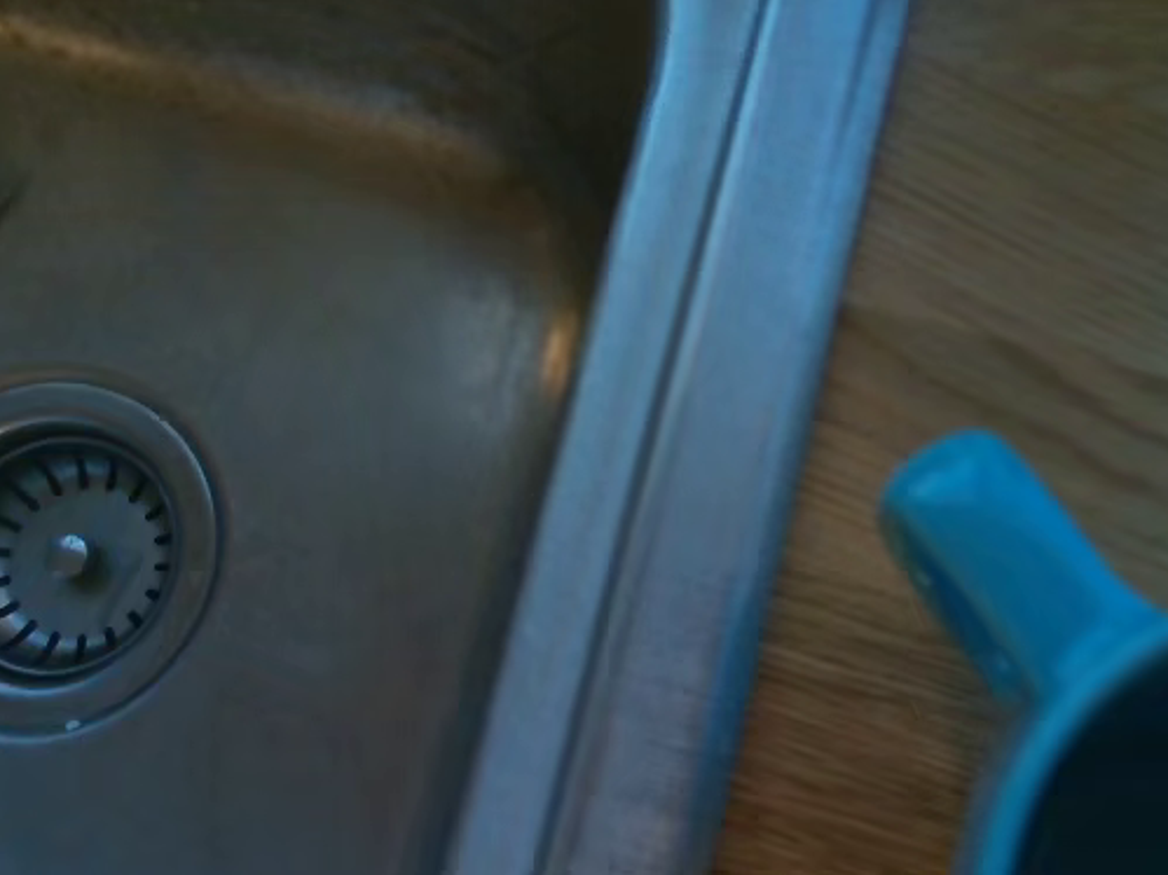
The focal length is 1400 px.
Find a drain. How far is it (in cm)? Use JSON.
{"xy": [59, 541], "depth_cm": 46.0}
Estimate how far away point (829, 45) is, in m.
0.27
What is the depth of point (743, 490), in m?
0.25
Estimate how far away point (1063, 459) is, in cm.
25.8
